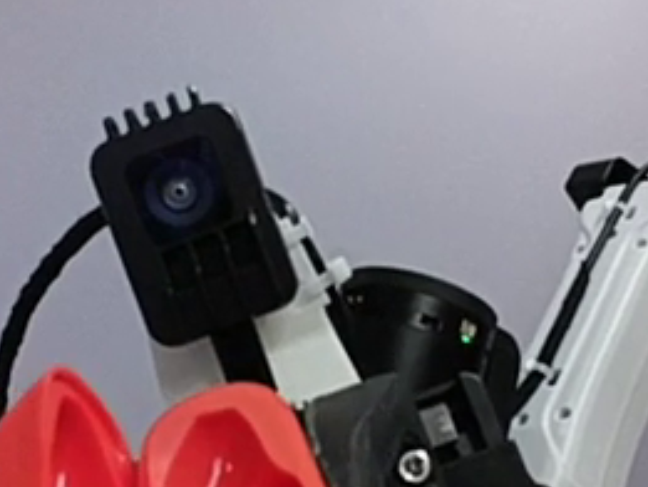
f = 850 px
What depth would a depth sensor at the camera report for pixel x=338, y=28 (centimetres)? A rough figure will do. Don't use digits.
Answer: seventy-one centimetres
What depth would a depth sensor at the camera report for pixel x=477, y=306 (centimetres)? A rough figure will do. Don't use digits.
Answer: twenty-seven centimetres
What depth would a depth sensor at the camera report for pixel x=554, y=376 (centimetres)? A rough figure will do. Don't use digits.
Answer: thirty-three centimetres
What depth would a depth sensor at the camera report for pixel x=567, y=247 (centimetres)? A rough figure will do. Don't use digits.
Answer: sixty-seven centimetres
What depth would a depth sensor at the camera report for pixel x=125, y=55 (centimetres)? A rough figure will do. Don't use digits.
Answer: seventy-five centimetres
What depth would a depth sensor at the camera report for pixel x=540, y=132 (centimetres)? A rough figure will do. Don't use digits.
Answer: sixty-seven centimetres
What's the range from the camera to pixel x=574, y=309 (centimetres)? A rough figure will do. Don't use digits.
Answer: thirty-five centimetres
